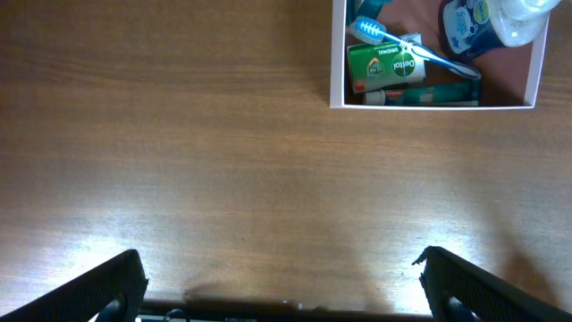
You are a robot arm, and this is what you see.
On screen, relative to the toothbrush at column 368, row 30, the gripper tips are lower.
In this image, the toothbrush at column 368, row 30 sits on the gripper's right.
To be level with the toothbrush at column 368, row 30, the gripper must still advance 10.7 in.
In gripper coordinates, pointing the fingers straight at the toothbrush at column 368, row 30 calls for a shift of 3.5 in right and 2.4 in up.
